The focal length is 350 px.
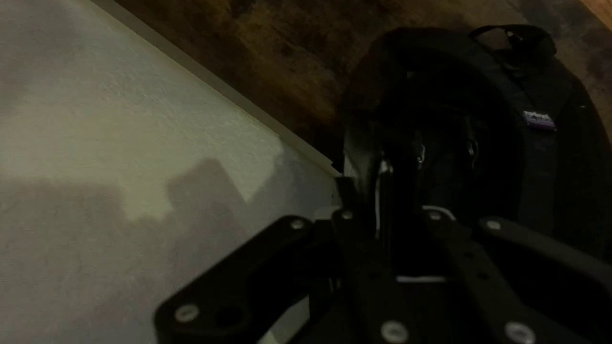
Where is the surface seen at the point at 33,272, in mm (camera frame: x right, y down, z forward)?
(-137, 49, 175)

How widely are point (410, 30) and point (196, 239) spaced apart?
0.347 metres

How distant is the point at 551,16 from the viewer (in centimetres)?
43.3

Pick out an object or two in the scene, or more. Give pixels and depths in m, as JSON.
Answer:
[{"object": "wallet", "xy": [384, 174], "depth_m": 0.133}, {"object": "bag", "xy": [535, 158], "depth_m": 0.279}]

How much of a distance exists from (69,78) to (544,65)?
1.527 feet

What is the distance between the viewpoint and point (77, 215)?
0.215m

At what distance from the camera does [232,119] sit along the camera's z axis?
47.8 cm

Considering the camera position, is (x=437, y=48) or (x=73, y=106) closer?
(x=73, y=106)

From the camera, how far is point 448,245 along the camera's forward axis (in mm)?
102

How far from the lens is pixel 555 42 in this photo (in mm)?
444

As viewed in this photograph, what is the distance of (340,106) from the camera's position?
49.5 cm

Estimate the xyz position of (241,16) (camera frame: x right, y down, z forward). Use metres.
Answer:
(-0.088, -0.206, 0.462)

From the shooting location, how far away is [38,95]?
281mm

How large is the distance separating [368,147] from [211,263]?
0.534 ft

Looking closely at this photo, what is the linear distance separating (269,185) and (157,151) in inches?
4.99

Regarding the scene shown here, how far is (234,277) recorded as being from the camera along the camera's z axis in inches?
3.68

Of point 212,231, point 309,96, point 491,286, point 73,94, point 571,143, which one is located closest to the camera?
point 491,286

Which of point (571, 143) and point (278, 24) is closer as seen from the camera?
point (571, 143)
